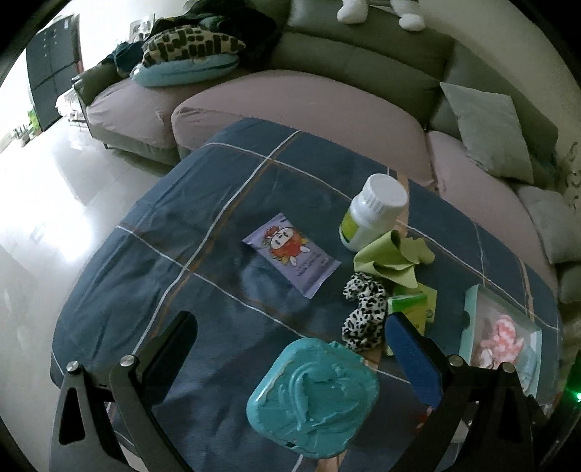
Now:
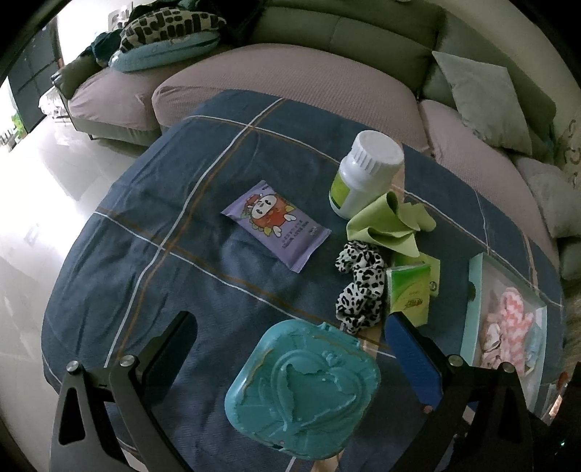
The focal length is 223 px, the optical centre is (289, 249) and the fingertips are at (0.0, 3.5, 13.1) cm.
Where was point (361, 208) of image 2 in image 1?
[368, 243]
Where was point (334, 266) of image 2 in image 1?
[342, 294]
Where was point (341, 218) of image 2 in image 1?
[350, 251]
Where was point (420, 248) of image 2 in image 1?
[419, 280]
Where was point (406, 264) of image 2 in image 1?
[405, 294]
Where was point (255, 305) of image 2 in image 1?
[271, 325]
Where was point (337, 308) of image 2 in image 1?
[343, 331]
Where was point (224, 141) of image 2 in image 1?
[245, 172]
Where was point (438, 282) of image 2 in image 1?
[434, 310]
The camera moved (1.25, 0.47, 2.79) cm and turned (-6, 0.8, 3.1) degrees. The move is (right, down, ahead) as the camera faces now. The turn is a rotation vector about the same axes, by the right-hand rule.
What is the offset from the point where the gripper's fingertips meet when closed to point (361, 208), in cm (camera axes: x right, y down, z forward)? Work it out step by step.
Match in image 1: (368, 243)
Lens distortion: small
Corrected for the turn = (368, 243) rotated by (6, -0.8, -3.1) degrees = (364, 215)
Disparity in y = 215 - 208 = 7 px, too small to triangulate
Depth by eye: about 22.5 cm
Right of the camera: about 7.6 cm
Down from the camera: about -4.3 cm
From the fingertips = (right, down, depth) - fingertips = (7.6, -4.3, 22.5) - (0.0, 3.5, 13.1) = (7.6, -7.8, 9.4) cm
Would closing now pinch that exact spot? no
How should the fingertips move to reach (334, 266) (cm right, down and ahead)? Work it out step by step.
Match in image 1: (342, 294)
Lens distortion: small
Corrected for the turn = (342, 294) rotated by (6, -0.8, -3.1) degrees = (340, 267)
Disparity in x = 340 - 334 = 6 px, too small to triangulate
Depth by eye: about 22.3 cm
Right of the camera = (x - centre x) * depth / focal length = (334 - 289) * 22.3 / 223 = 4.5 cm
Down from the camera = (y - centre y) * depth / focal length = (266 - 249) * 22.3 / 223 = 1.7 cm
From the fingertips = (right, down, depth) - fingertips = (4.5, 1.7, 22.3) - (0.0, 3.5, 13.1) = (4.5, -1.8, 9.2) cm
Would closing now pinch that exact spot? no
